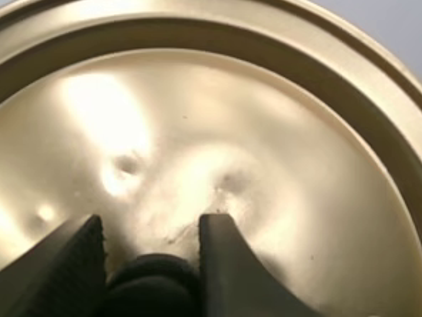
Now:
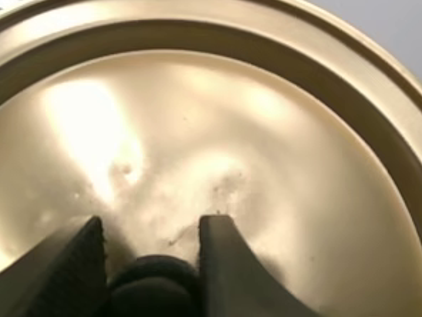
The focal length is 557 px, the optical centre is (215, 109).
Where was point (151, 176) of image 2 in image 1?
moved
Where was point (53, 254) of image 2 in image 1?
on the gripper
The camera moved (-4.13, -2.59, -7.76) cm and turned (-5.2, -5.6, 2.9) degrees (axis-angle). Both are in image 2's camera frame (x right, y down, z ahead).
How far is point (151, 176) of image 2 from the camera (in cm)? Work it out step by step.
In image 1: it moved, so can't triangulate
Estimated depth: about 15.3 cm
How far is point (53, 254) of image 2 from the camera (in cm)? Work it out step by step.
In image 1: it moves with the camera, so can't triangulate
Estimated depth: about 10.2 cm
